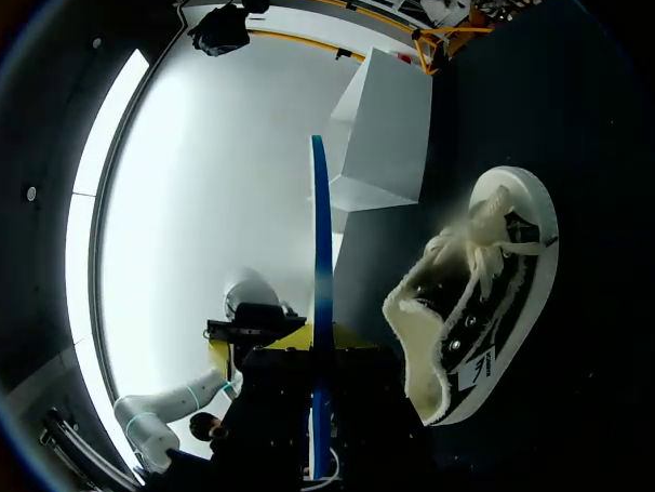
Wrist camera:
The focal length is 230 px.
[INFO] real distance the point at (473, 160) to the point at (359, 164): 169 millimetres
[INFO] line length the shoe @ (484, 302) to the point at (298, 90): 1704 millimetres
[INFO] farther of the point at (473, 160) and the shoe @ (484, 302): the point at (473, 160)
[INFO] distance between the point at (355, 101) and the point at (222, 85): 1380 millimetres
